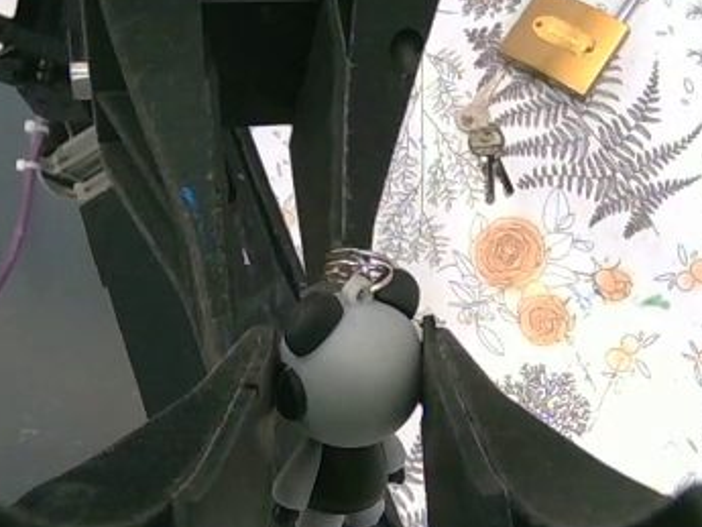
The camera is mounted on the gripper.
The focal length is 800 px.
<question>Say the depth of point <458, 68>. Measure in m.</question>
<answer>0.468</answer>
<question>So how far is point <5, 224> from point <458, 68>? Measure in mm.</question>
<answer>346</answer>
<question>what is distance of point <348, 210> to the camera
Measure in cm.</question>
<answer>17.6</answer>
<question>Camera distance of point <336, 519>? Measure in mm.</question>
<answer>152</answer>
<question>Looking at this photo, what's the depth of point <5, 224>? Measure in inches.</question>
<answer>22.9</answer>
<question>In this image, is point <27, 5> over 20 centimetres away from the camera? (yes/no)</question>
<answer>yes</answer>
